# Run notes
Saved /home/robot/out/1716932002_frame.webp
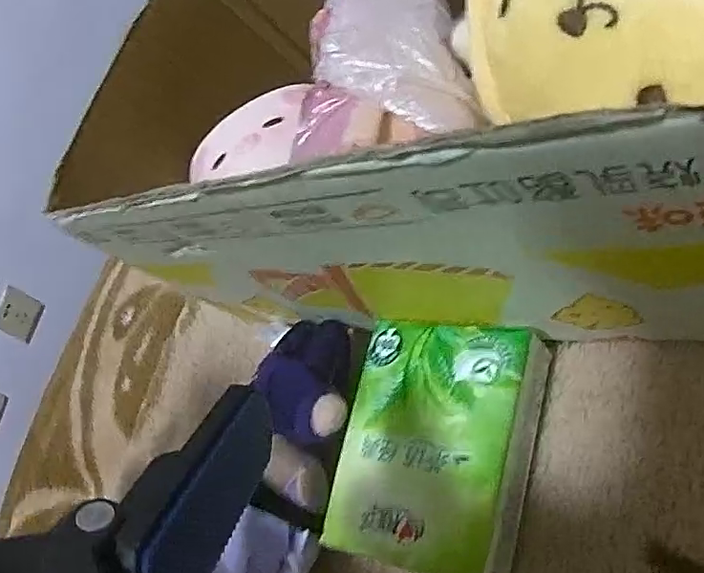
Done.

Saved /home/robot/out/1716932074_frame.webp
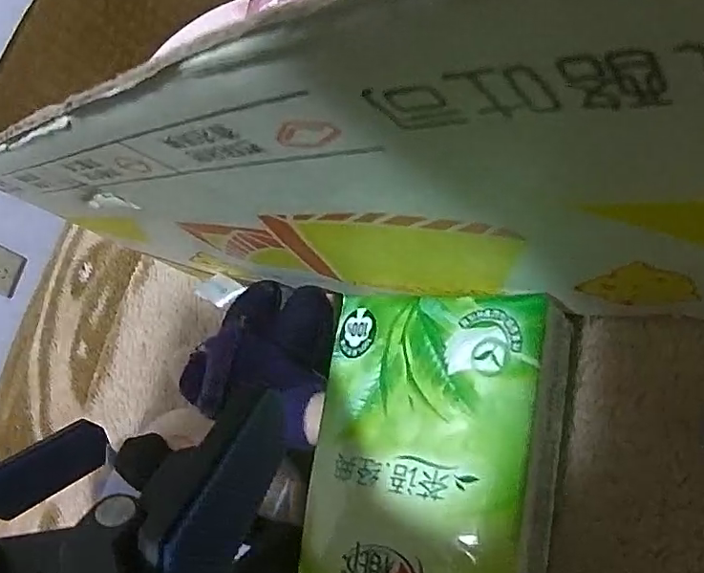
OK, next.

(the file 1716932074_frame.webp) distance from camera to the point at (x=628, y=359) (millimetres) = 122
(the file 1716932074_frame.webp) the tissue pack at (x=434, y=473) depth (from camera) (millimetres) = 114
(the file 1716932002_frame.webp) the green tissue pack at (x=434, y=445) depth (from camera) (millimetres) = 156
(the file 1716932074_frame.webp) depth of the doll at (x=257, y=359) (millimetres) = 160
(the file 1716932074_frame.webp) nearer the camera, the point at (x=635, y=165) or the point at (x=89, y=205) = point at (x=635, y=165)
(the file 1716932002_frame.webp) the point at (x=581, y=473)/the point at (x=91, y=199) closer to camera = point at (x=581, y=473)
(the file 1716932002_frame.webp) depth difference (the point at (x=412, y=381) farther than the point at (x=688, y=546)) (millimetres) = 43
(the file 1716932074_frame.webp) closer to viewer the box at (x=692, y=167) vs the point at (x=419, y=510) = box at (x=692, y=167)
